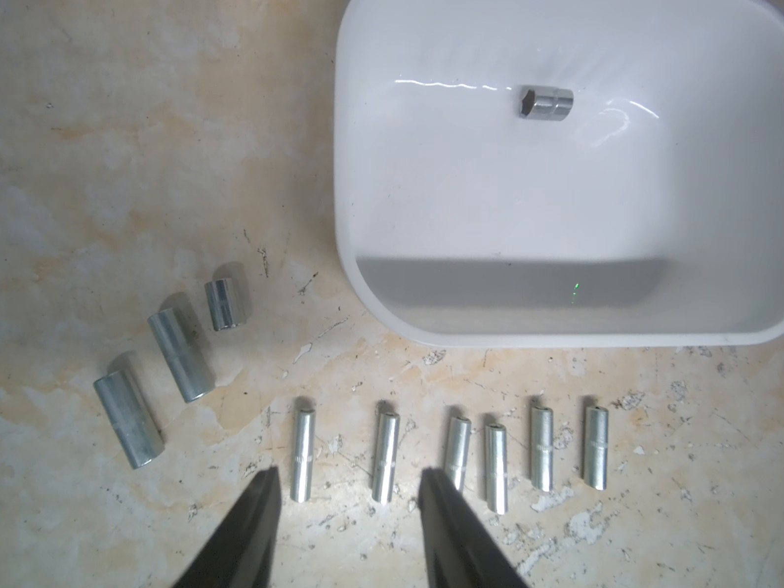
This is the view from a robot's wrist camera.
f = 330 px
end effector lateral offset to the small metal socket at column 386, row 449 = Right by 15 millimetres.
the small metal socket at column 386, row 449 camera range = 193 millimetres.
